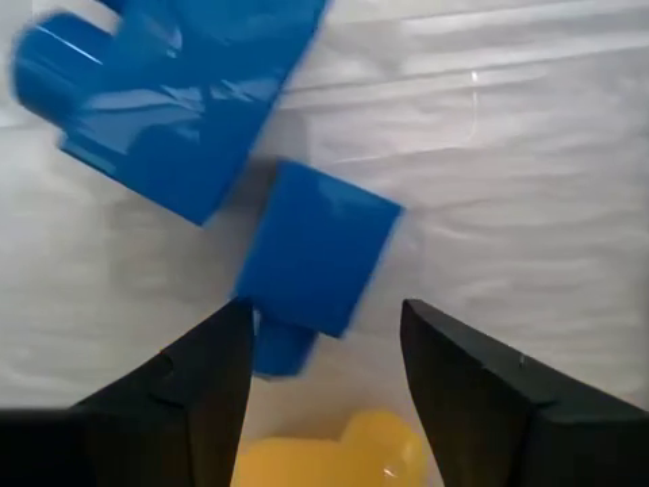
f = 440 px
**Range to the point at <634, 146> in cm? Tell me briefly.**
It's roughly 15 centimeters from the lens.

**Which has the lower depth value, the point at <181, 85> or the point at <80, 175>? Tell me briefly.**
The closer one is the point at <181, 85>.

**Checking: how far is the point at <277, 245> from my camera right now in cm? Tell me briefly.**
It's 11 centimeters away.

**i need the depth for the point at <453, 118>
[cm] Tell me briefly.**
Somewhere near 14 centimeters.

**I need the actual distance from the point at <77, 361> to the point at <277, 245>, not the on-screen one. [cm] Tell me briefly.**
8 centimeters

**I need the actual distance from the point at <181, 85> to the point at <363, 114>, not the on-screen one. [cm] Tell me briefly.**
6 centimeters

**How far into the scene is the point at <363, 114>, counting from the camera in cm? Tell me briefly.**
Estimated at 13 centimeters.

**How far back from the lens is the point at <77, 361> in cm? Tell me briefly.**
Depth: 14 centimeters.

